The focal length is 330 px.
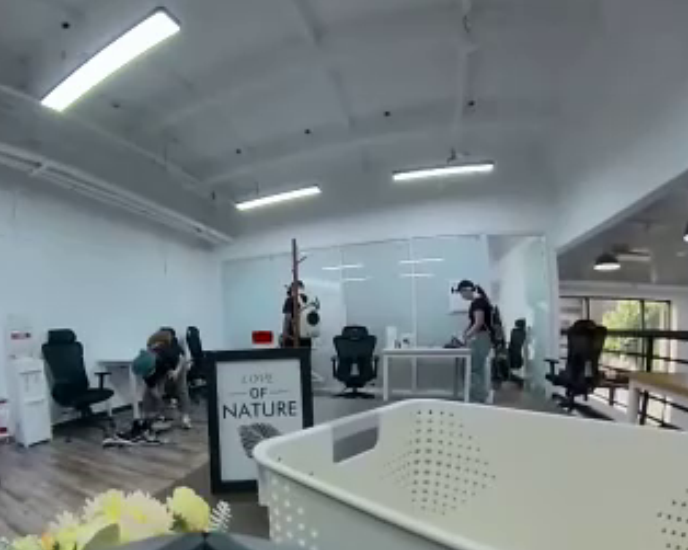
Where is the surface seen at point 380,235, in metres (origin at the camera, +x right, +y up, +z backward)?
(0.551, 0.598, -5.443)

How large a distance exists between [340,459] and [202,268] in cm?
572.5

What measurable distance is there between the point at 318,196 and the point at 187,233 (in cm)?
226.3

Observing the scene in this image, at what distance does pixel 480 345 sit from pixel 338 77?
131.19 inches

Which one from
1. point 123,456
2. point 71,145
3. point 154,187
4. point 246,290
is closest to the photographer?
point 123,456

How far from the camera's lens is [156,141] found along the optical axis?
4.057 metres

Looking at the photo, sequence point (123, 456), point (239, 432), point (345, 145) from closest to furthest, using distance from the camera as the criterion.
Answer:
point (239, 432), point (123, 456), point (345, 145)

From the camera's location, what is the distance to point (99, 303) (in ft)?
10.650

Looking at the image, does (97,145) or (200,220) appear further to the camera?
(200,220)

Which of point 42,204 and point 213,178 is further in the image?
point 213,178

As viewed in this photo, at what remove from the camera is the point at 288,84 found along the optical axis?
3728 millimetres

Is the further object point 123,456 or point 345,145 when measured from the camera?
point 345,145

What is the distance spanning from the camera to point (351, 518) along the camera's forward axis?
0.132 metres

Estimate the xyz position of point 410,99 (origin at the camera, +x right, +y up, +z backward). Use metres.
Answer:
(0.883, 2.095, -4.211)

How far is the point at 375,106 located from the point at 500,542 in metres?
4.658

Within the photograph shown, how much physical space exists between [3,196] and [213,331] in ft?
12.601

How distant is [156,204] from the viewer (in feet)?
13.105

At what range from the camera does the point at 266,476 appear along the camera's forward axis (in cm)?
17.3

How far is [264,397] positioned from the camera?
432mm

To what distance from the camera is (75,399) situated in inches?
92.56

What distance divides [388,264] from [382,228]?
556mm

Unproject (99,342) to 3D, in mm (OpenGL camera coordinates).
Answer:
(-2802, -670, -3100)

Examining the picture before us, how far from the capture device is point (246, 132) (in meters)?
4.414
